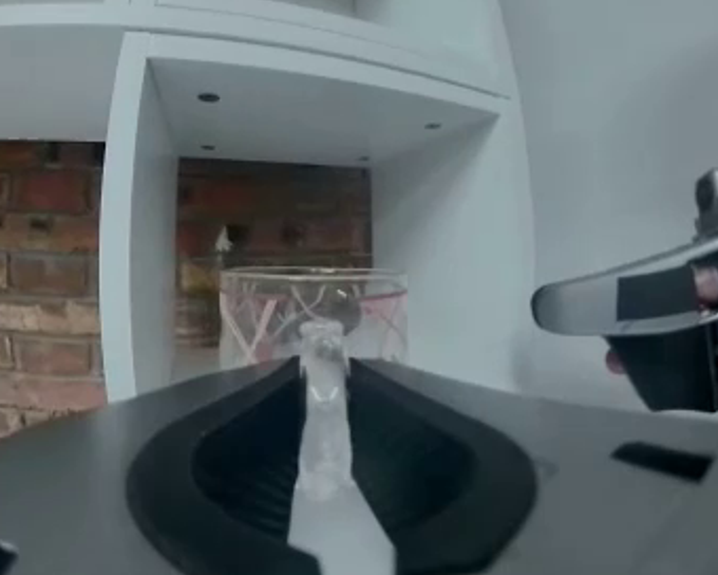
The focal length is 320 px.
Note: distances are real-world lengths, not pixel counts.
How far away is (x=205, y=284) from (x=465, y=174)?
14.42 inches

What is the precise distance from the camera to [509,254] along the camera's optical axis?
25.1 cm

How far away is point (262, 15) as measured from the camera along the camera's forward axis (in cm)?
13.3

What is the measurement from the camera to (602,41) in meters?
0.333

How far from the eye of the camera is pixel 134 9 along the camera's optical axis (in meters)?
0.101

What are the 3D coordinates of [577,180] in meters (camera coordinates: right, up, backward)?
(0.355, 0.151, -0.446)

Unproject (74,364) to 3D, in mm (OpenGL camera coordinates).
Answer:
(-392, -135, -364)

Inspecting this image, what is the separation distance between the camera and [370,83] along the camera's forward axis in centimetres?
17.1

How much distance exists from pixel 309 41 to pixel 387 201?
0.850 feet

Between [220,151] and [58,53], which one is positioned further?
[220,151]

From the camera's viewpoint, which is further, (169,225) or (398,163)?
(398,163)

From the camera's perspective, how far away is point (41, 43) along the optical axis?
9.4 cm

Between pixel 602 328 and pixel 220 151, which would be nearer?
pixel 602 328

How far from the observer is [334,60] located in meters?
0.158

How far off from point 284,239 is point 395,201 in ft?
0.606

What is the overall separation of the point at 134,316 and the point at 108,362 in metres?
0.026

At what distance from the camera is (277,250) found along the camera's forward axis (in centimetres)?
46.8

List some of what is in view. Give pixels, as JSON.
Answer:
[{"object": "cup", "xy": [311, 303]}]
